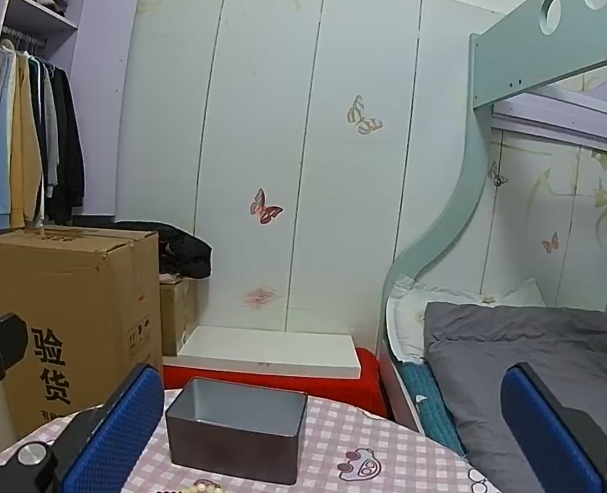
<question>Depth to the surface at (96,137), please. Report lengths in m. Digits only.</question>
<answer>1.47</answer>
<question>Q: distance between the surface at (292,70) and the surface at (319,240)? Report lengths in m. Digits only.</question>
<answer>0.66</answer>
<question>Which one is more distant from the lens: the surface at (559,375) or the surface at (517,348)?</question>
<answer>surface at (517,348)</answer>
<question>Estimate the camera's range to the surface at (319,240). Report lengths in m. Digits only.</question>
<answer>1.61</answer>
<question>Depth of the surface at (346,47) from the viewer? Report lengths in m. Digits only.</question>
<answer>1.48</answer>
<question>What's the distance to the surface at (96,79) from the camera position? Report lengths in m. Digits only.</question>
<answer>1.42</answer>
